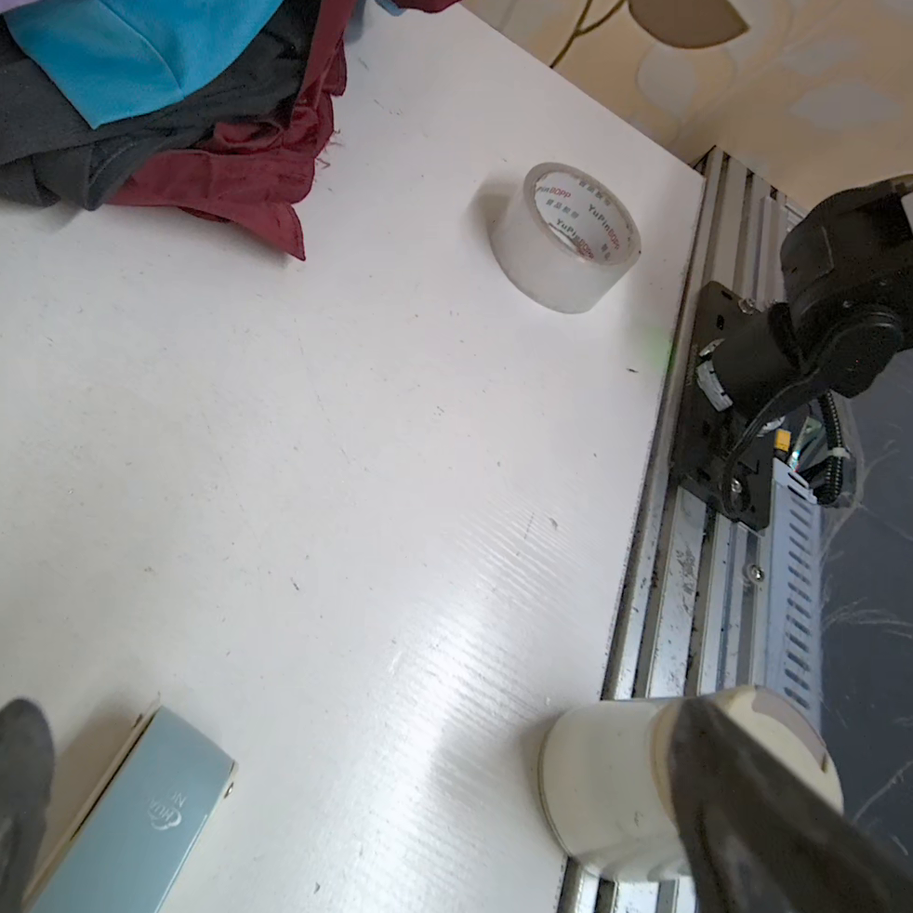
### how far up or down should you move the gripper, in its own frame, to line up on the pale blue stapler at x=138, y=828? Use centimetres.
down by 12 cm

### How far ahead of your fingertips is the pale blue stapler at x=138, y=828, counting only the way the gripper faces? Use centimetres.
5 cm

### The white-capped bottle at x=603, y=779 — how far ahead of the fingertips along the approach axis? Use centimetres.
9 cm

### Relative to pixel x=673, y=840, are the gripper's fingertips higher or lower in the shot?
higher

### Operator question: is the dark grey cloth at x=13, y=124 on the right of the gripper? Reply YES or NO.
NO

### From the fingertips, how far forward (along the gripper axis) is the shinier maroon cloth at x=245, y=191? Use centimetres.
33 cm

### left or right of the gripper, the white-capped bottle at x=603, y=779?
right

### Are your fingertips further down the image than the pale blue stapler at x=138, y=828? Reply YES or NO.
NO

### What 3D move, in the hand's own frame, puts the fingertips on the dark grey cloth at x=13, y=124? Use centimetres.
left by 17 cm; up by 5 cm; forward by 28 cm

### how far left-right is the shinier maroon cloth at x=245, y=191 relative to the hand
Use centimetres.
left by 7 cm

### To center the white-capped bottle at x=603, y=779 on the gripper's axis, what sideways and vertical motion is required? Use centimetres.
right by 10 cm; down by 16 cm

